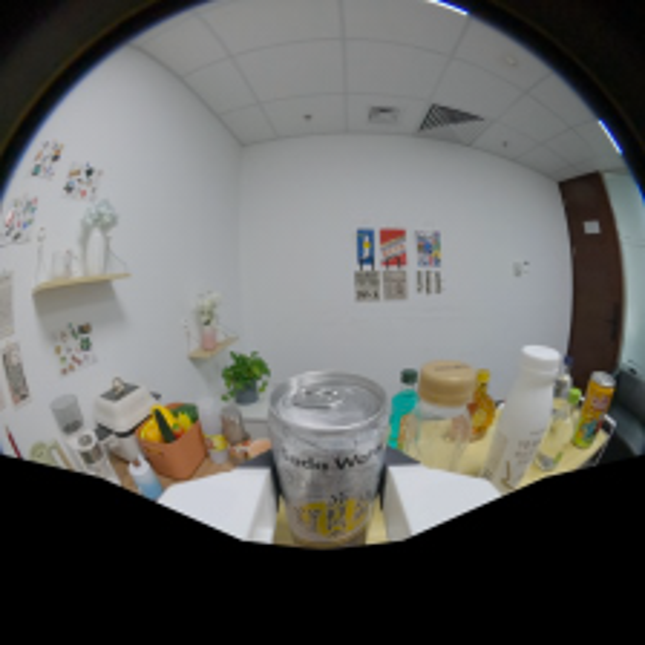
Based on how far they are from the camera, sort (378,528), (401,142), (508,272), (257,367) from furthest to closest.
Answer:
(508,272) → (401,142) → (257,367) → (378,528)

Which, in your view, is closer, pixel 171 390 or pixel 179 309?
pixel 171 390

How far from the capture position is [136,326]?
82.8 centimetres

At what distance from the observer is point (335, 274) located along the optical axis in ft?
6.247

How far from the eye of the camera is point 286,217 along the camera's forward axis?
185.0 centimetres

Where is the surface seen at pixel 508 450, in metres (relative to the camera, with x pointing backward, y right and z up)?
(-0.143, 0.153, -0.104)

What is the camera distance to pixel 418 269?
6.051 feet

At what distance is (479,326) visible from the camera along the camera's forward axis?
188.4 cm

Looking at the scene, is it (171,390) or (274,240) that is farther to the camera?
(274,240)

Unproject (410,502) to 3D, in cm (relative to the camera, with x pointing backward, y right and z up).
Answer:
(-6.8, 3.1, -6.3)

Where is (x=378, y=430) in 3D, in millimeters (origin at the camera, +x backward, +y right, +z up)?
(-90, 22, -41)

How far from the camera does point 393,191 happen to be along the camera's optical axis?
1.749 metres

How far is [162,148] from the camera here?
0.794 metres

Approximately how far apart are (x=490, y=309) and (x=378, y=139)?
5.789 ft

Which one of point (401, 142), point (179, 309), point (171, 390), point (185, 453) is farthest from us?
point (401, 142)

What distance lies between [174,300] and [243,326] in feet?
3.083

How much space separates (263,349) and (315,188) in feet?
4.558

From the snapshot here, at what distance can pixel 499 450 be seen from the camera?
15.2 cm

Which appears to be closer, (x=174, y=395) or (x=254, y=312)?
(x=174, y=395)

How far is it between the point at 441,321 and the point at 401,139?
1.618 metres

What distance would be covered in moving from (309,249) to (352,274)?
38.9cm

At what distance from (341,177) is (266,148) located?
2.390ft

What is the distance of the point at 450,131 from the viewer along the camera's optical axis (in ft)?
4.592
